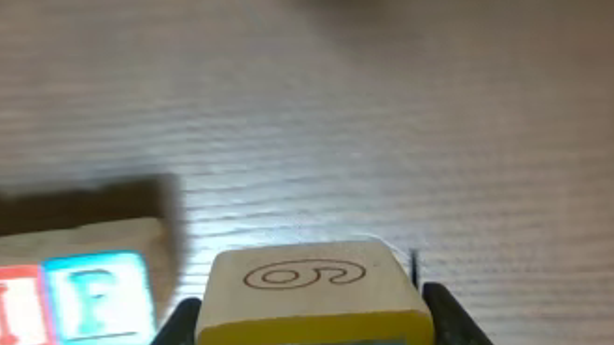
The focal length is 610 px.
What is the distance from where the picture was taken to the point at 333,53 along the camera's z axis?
18.9 cm

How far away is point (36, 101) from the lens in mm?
194

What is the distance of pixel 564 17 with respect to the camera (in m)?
0.185

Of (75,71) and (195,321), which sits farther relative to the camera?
(75,71)

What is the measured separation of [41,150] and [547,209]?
0.168m

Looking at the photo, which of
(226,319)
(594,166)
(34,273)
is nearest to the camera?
(226,319)

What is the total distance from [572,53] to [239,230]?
0.121 metres

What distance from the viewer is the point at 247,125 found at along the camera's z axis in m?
0.195

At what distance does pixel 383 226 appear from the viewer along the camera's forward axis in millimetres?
203

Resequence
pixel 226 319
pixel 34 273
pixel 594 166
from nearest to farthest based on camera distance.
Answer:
1. pixel 226 319
2. pixel 34 273
3. pixel 594 166

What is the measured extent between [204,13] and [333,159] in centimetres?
6.2

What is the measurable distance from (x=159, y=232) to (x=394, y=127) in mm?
83

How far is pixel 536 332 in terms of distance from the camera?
8.36 inches

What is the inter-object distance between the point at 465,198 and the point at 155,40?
0.112 meters

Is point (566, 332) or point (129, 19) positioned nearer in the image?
point (129, 19)

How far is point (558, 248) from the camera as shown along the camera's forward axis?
0.205 metres

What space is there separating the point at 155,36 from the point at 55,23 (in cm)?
3.2

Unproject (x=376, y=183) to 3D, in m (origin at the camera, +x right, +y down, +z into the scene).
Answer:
(0.022, 0.003, 0.200)

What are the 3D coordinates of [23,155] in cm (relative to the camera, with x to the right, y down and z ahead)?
(-9.4, -0.6, 19.9)

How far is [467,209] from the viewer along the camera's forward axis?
0.661ft

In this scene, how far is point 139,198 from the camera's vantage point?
0.662 feet

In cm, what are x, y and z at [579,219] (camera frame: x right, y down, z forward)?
(9.0, 1.5, 20.2)
